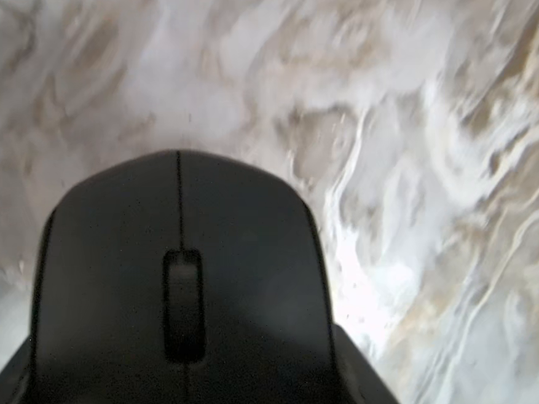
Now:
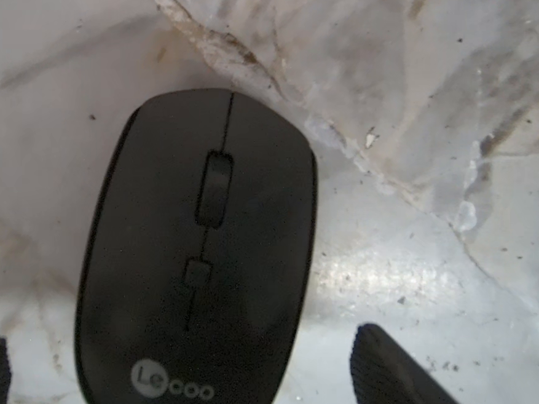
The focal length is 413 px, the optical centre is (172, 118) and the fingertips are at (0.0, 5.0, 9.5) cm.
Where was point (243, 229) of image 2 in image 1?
out of view
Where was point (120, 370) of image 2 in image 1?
out of view
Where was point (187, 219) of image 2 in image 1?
out of view
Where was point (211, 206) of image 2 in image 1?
out of view
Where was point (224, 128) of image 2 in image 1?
out of view
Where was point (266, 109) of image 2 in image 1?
out of view
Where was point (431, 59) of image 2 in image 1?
[46, 200]
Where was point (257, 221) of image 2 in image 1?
out of view
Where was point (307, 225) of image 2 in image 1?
out of view
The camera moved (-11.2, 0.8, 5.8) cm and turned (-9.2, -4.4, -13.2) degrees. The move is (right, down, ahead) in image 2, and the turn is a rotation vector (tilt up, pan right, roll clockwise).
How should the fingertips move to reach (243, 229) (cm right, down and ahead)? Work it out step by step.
Match in image 1: out of view, so can't triangulate
Depth by eye ~ 10.3 cm
Right of the camera ~ 1.8 cm
Down from the camera ~ 2.6 cm
Offset = (right, down, depth) - fingertips = (1.8, 2.6, 10.3) - (0.0, 5.0, 9.5) = (1.8, -2.4, 0.8) cm
Would closing now pinch that exact spot? no
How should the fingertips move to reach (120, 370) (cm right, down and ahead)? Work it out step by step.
Match in image 1: out of view, so can't triangulate
Depth by eye ~ 10.1 cm
Right of the camera ~ -1.3 cm
Down from the camera ~ 5.8 cm
Offset = (right, down, depth) - fingertips = (-1.3, 5.8, 10.1) - (0.0, 5.0, 9.5) = (-1.3, 0.8, 0.6) cm
Would closing now pinch that exact spot? yes
